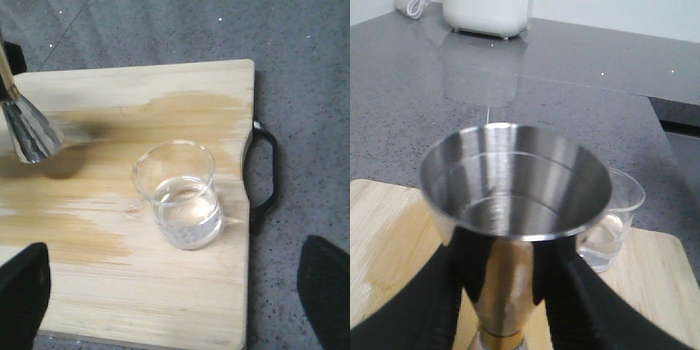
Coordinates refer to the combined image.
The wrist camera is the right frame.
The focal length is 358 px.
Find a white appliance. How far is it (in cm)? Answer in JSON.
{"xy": [486, 14], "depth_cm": 81.9}
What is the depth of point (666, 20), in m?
1.118
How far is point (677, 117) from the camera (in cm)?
66.3
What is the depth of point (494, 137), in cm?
10.4
